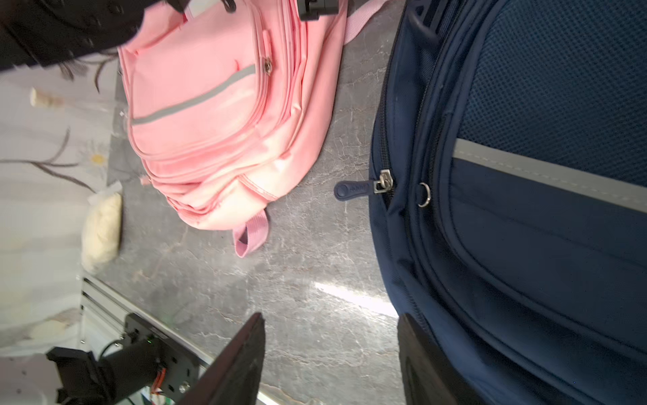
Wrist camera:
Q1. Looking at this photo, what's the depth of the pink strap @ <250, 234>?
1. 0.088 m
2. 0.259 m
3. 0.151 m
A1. 2

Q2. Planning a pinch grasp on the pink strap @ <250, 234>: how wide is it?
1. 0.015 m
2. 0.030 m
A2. 2

